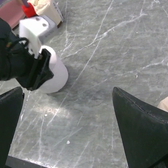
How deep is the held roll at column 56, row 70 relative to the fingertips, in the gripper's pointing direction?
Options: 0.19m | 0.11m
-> 0.19m
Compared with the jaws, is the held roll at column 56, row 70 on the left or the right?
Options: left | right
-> left
